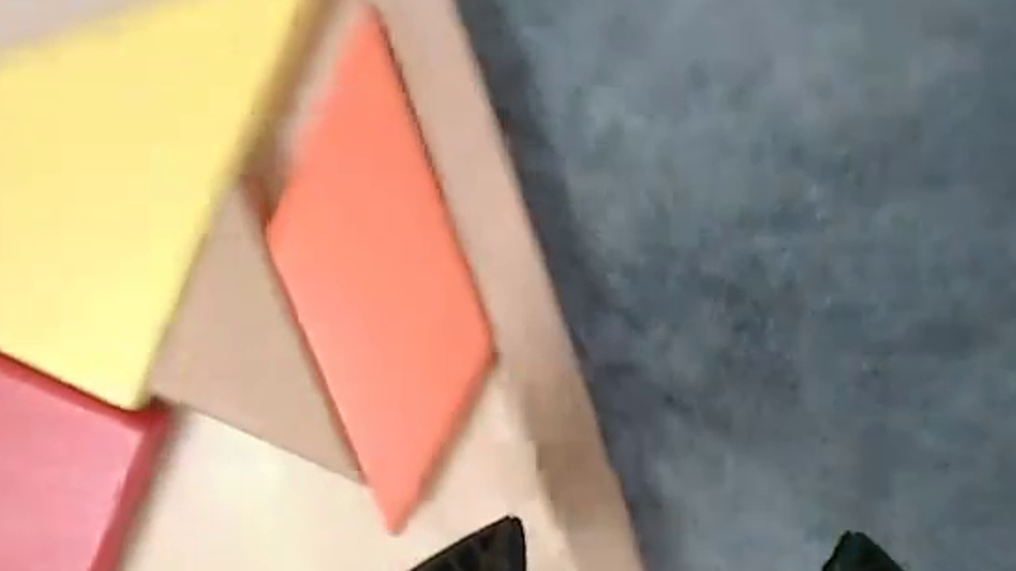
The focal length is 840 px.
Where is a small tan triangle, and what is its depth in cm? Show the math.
Position in the image: (234, 364)
Opposite edges: (151, 392), (299, 333)
Size in the image = √((299 − 151)² + (392 − 333)²) = 159 px
True size ≈ 2.5 cm
Distance = focal length × true size / size in the image = 840 × 2.5 / 159 = 13.2 cm
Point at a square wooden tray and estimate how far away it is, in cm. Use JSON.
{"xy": [531, 456], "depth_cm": 13.7}
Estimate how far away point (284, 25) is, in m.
0.12
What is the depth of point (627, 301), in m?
0.13
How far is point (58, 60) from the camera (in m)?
0.12
